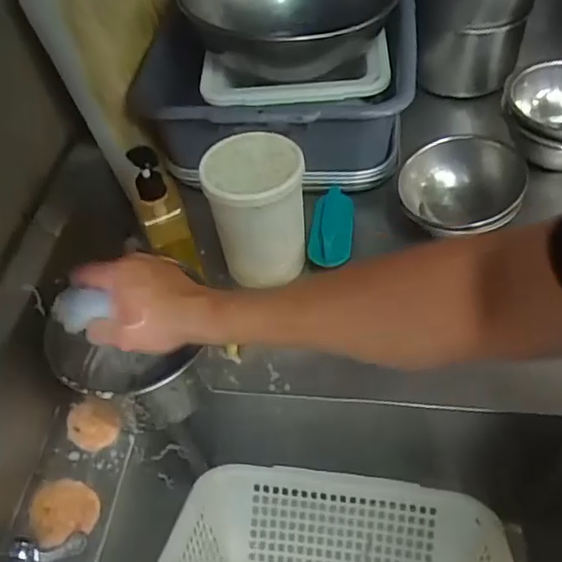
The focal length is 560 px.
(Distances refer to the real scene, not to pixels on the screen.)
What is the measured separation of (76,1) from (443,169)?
1.681ft

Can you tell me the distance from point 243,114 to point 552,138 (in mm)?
410

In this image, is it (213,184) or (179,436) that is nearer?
(213,184)

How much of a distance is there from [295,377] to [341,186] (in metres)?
0.290

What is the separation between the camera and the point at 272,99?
80.9cm

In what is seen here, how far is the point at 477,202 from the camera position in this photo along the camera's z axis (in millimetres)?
792

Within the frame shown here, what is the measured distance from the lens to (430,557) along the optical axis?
2.157 feet

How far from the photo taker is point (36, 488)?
0.615m

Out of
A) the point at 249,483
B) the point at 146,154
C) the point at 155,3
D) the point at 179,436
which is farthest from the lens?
the point at 155,3

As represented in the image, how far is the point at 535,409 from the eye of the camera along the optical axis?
612mm

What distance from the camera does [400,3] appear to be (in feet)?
2.523

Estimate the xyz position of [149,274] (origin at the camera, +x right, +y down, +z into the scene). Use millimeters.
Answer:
(-115, -6, 495)

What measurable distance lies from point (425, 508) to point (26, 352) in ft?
1.635

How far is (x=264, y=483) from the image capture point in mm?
683

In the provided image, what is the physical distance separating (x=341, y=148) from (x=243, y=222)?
259 mm

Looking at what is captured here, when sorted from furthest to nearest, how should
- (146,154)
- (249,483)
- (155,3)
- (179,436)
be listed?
(155,3) → (179,436) → (249,483) → (146,154)

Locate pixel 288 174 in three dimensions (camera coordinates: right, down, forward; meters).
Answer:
(0.008, -0.115, 0.611)

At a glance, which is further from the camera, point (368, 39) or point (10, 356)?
point (368, 39)

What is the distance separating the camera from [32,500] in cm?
60.6

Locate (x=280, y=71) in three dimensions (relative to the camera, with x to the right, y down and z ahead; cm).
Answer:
(0.0, -28.7, 77.5)

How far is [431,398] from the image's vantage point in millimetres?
631

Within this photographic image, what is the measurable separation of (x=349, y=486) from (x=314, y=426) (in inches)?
3.16

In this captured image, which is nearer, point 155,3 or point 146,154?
point 146,154
